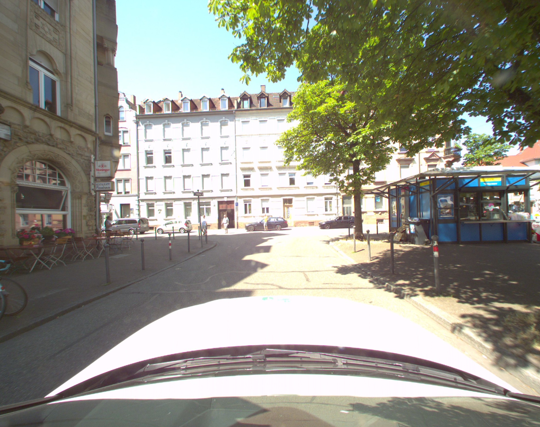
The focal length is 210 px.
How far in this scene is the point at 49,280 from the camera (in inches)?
220

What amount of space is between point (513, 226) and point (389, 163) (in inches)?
217

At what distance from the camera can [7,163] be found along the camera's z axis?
6.74 metres

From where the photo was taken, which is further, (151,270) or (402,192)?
(402,192)

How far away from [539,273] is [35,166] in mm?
14904

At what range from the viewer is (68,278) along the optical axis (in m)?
5.73

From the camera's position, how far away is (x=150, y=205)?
29.4 m

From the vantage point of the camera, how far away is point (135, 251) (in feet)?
33.4

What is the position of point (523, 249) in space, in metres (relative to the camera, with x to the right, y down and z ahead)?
(8.44, 1.17, 6.75)

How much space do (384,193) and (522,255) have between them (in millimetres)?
7645

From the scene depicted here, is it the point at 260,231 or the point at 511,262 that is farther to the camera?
the point at 260,231

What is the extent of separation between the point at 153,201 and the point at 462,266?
31670 millimetres

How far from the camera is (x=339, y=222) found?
22.7m

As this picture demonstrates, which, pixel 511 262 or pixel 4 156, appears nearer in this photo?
pixel 511 262

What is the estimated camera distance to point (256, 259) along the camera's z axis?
759cm

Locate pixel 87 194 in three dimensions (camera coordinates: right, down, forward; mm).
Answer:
(-7814, -781, 9316)

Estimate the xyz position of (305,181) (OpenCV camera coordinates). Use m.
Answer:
(4.67, -4.20, 27.74)

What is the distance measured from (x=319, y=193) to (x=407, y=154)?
2166cm

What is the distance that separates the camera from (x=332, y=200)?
90.9 ft

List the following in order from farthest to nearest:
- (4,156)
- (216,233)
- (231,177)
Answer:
(231,177), (216,233), (4,156)

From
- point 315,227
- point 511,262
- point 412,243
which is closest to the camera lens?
point 511,262

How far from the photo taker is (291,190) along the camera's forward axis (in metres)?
27.9

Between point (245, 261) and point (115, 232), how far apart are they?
849 cm
